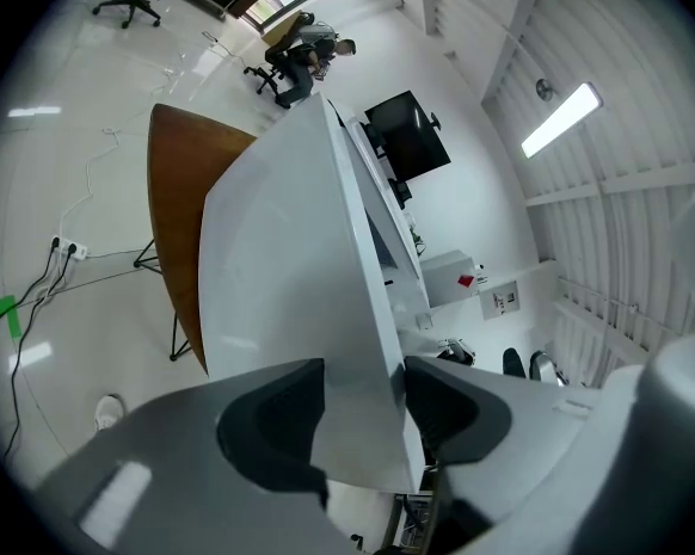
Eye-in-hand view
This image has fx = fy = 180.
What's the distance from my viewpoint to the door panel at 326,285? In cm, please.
around 10.1 centimetres
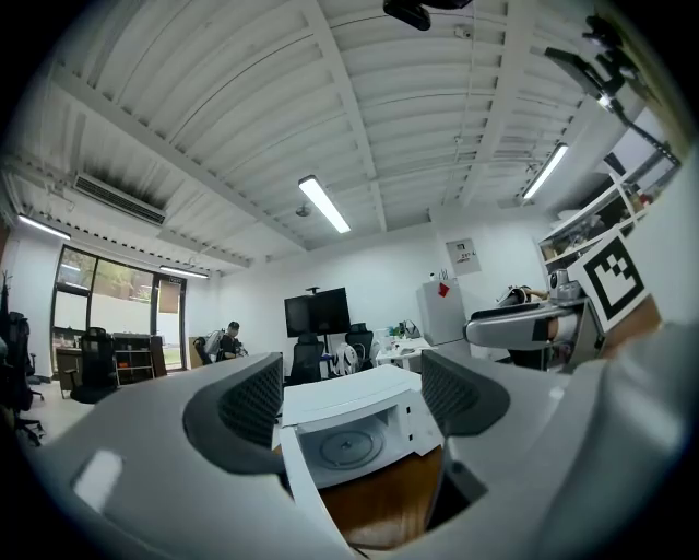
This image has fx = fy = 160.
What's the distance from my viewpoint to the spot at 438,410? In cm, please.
around 6.2 centimetres
